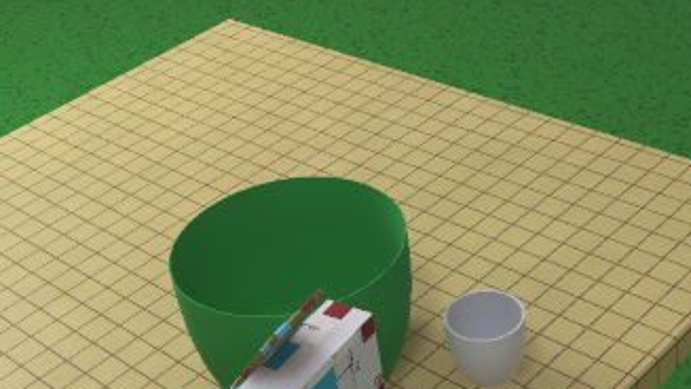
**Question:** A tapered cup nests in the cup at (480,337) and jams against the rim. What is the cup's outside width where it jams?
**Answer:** 5.4 centimeters

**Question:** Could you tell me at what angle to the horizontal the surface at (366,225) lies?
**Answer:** 86 deg

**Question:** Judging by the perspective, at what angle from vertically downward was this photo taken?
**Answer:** 58 deg

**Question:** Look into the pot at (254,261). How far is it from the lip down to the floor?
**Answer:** 10.4 centimeters

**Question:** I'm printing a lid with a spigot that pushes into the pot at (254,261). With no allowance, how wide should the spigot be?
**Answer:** 17.2 centimeters

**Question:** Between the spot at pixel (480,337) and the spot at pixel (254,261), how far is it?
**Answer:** 19.3 centimeters

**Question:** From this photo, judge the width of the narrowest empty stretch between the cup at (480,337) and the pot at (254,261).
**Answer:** 2.6 centimeters

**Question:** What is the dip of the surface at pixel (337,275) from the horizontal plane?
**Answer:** 72 deg

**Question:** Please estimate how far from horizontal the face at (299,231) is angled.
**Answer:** 84 deg

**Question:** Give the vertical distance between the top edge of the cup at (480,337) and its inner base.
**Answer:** 4.5 centimeters

